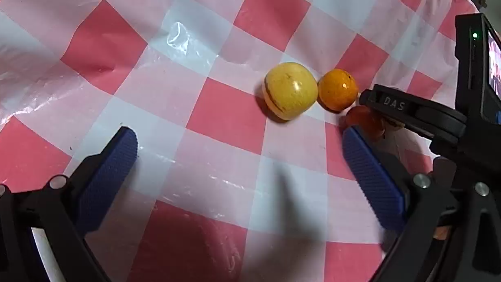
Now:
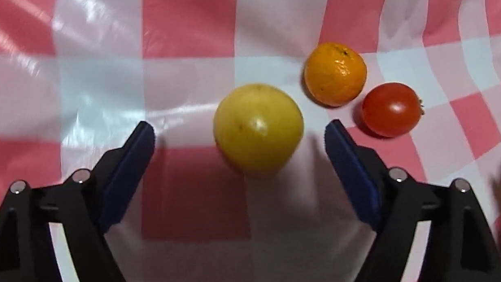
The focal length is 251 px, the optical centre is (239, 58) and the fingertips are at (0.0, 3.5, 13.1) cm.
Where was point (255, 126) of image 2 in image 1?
[293, 85]
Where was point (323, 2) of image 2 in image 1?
[346, 45]
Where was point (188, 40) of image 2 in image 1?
[263, 29]
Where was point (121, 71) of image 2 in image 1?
[216, 24]
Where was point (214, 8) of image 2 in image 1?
[286, 18]
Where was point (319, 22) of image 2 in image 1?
[338, 57]
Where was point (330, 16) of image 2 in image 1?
[346, 57]
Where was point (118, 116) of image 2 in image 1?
[200, 49]
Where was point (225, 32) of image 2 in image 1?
[285, 35]
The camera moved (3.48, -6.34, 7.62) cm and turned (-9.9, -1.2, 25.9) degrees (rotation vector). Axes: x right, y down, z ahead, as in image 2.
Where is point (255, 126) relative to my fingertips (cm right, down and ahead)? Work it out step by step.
In image 1: (293, 85)
Lens distortion: small
With the camera's turn undone = (293, 85) rotated by (9.9, 1.2, -25.9) degrees = (295, 15)
Parallax in y = 15 - 126 = -111 px
Pixels from centre = 15 - 58 = -43 px
Depth = (focal length * move down - pixels from centre * move ahead) / parallax = (251 * (-6.34) - (-43) * 7.62) / (-111) = (-1591.34 - (-327.66)) / (-111) = -1263.68 / (-111) = 11.4 cm
Right of the camera = (x - centre x) * depth / focal length = (255 - 239) * 11.4 / 251 = 0.7 cm
Down from the camera = (y - centre y) * depth / focal length = (126 - 58) * 11.4 / 251 = 3.1 cm
From the fingertips = (right, down, depth) - fingertips = (0.7, 3.1, 11.4) - (0.0, 3.5, 13.1) = (0.7, -0.4, -1.7) cm
Is that point where the fingertips would close? yes
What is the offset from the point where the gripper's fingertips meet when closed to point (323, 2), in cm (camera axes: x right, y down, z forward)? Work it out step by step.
In image 1: (346, 45)
Lens distortion: small
With the camera's turn undone = (346, 45) rotated by (9.9, 1.2, -25.9) degrees = (329, -48)
Parallax in y = -48 - 2 = -50 px
Pixels from centre = -48 - 58 = -106 px
Depth = (focal length * move down - pixels from centre * move ahead) / parallax = (251 * (-6.34) - (-106) * 7.62) / (-50) = (-1591.34 - (-807.72)) / (-50) = -783.62 / (-50) = 15.7 cm
Right of the camera ≈ 5.5 cm
Down from the camera ≈ -3.7 cm
From the fingertips = (right, down, depth) - fingertips = (5.5, -3.7, 15.7) - (0.0, 3.5, 13.1) = (5.5, -7.2, 2.6) cm
Is that point where the fingertips would close? no
